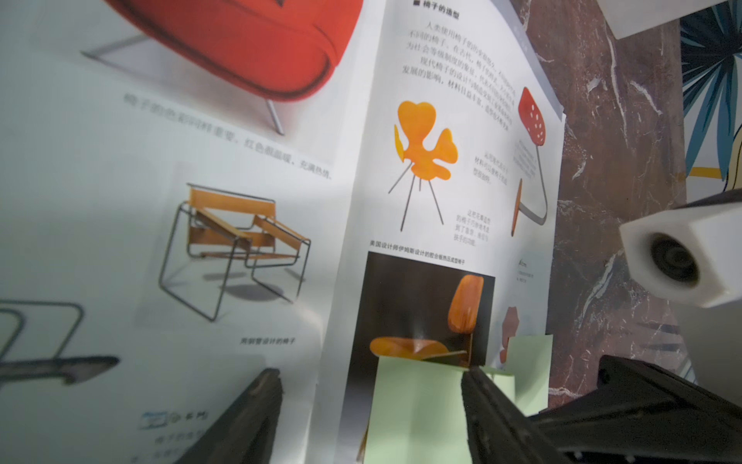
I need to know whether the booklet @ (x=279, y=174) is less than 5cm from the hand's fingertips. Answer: No.
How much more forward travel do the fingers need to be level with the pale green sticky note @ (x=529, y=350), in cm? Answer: 6.5cm in the pointing direction.
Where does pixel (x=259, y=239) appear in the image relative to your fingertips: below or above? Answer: In the image, pixel (x=259, y=239) is above the fingertips.
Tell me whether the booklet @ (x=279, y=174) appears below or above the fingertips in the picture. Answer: The booklet @ (x=279, y=174) appears above the fingertips in the picture.
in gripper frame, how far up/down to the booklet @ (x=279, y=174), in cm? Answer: Shift 6.1cm up.
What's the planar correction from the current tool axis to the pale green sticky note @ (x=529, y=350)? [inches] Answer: Go 4.4in right and 2.5in down.
